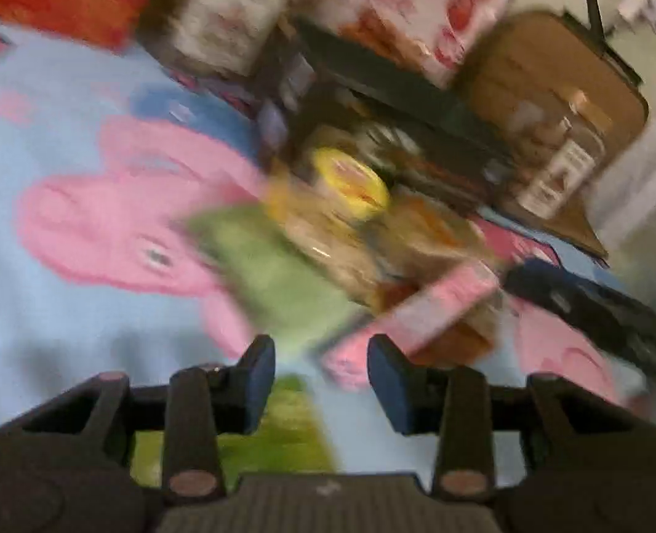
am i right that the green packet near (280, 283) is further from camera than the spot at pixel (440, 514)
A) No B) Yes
B
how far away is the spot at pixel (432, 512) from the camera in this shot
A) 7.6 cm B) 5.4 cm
B
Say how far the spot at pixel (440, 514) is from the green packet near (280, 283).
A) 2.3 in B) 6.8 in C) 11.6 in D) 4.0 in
B
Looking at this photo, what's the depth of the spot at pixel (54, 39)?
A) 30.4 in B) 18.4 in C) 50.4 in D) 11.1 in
D
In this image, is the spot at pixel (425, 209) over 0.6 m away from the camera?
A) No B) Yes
A
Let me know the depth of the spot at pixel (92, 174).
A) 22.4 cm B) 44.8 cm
A
